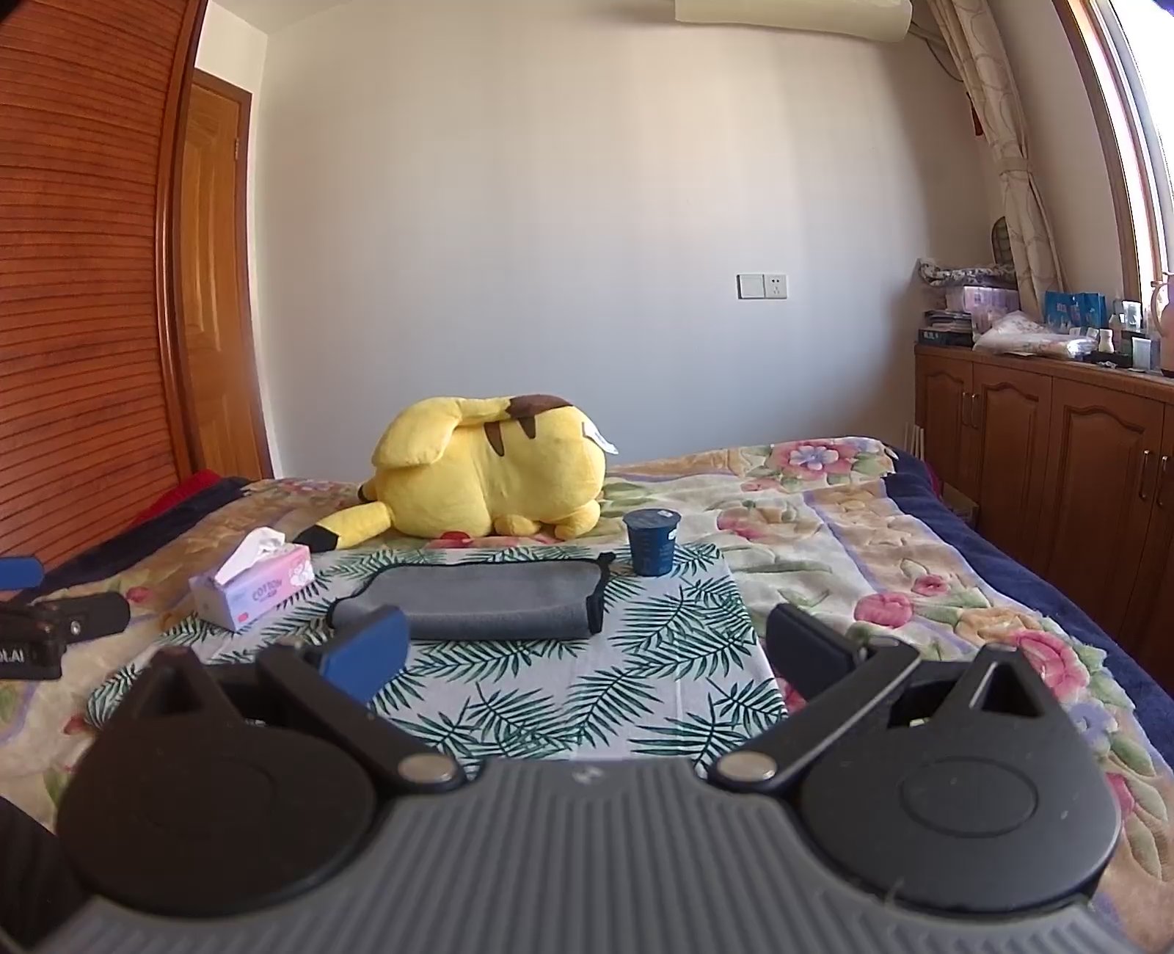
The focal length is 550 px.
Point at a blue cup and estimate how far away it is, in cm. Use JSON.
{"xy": [650, 528], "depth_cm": 61.0}
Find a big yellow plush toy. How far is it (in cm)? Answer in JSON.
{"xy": [495, 465], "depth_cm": 83.1}
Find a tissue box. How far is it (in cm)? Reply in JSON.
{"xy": [271, 581], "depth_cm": 57.0}
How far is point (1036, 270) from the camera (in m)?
1.128
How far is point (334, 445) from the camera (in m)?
1.944
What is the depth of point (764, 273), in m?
1.644
